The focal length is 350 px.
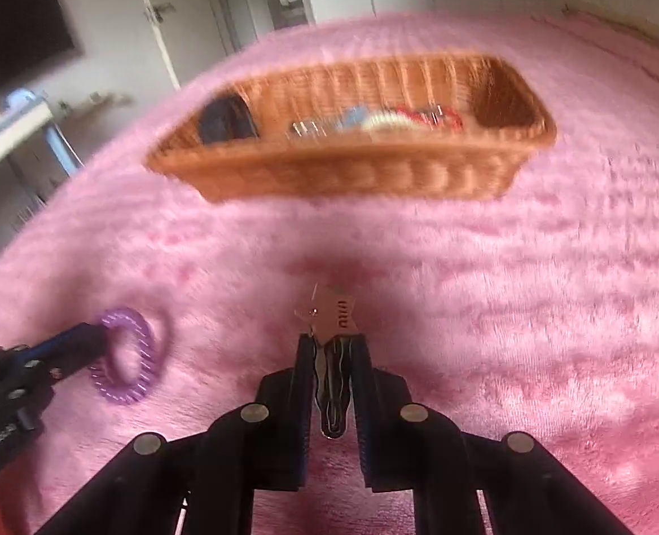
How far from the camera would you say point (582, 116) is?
277mm

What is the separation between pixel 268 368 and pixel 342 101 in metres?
0.277

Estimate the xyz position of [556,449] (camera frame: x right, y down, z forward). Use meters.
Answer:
(0.087, 0.071, 0.100)

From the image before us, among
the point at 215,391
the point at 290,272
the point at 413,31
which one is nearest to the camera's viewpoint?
the point at 215,391

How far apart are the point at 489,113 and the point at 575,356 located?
8.63 inches

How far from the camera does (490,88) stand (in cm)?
26.0

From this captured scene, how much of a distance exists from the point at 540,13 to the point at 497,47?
1.633 m

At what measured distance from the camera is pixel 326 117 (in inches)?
13.23

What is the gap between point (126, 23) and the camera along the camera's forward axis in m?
1.440

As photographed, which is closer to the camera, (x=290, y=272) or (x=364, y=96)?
(x=290, y=272)

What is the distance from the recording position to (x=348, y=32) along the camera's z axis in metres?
0.809

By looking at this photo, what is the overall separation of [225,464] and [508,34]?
95.7 centimetres

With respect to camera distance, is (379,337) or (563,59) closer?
(379,337)

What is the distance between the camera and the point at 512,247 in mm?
177

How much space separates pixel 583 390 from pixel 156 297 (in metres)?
0.239

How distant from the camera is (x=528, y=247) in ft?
0.576

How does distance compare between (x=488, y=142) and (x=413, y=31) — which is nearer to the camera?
(x=488, y=142)

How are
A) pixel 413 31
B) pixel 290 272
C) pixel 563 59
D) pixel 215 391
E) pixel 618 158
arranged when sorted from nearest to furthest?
1. pixel 215 391
2. pixel 290 272
3. pixel 618 158
4. pixel 563 59
5. pixel 413 31

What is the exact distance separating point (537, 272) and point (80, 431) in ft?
0.869

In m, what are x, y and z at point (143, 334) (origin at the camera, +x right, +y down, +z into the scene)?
(-0.093, 0.034, 0.154)

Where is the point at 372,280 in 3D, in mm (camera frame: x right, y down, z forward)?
(23, 7, 182)

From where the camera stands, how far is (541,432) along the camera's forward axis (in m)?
0.107

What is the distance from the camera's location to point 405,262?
0.186 m
